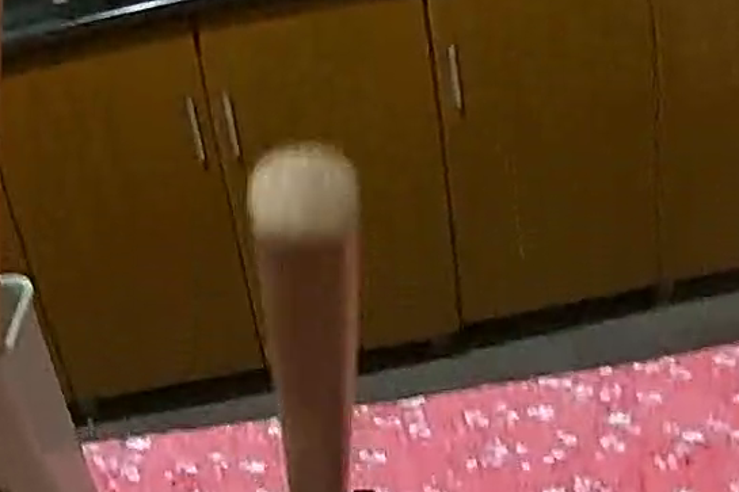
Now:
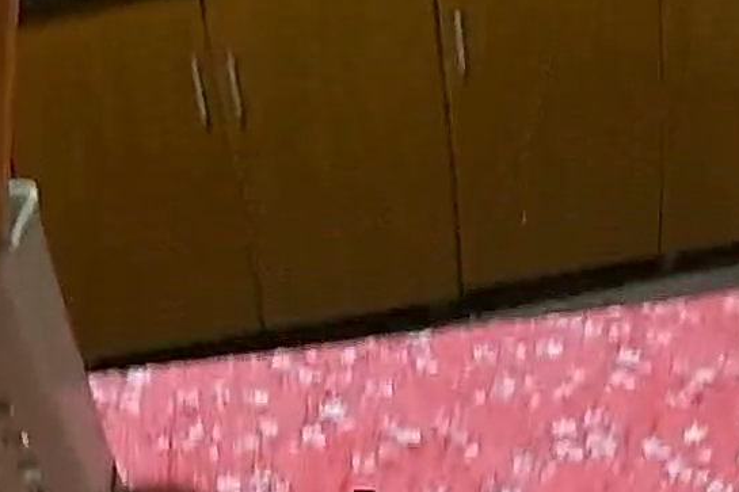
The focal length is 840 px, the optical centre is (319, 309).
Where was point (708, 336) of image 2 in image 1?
[698, 395]
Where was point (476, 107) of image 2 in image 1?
[472, 143]
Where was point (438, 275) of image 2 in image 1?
[438, 310]
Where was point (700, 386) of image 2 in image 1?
[689, 448]
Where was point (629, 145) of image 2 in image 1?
[626, 176]
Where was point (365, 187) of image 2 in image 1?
[363, 225]
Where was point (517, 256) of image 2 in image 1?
[516, 290]
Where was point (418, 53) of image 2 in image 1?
[413, 90]
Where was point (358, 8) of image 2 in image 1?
[353, 47]
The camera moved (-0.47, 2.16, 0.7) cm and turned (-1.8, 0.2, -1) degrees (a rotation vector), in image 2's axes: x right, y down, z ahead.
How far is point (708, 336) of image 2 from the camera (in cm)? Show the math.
In image 1: (698, 395)
Lens distortion: too large to triangulate
Depth by eye ≈ 39.6 cm
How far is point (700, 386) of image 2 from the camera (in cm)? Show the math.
In image 1: (689, 448)
Lens distortion: too large to triangulate
Depth by eye ≈ 36.3 cm
